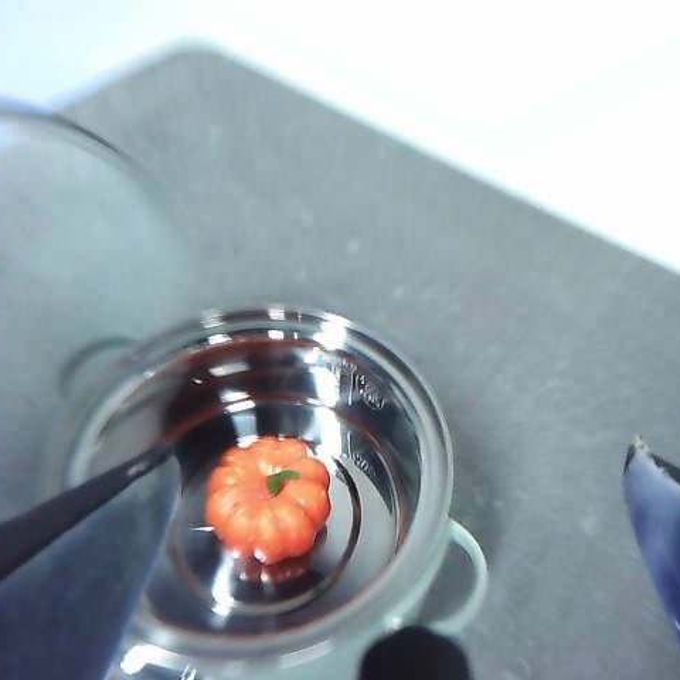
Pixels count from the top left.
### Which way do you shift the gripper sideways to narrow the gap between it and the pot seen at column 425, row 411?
right

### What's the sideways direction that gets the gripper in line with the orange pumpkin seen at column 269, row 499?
left

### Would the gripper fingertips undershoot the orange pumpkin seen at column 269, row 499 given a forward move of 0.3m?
no

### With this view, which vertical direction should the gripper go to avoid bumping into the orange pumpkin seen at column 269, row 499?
up

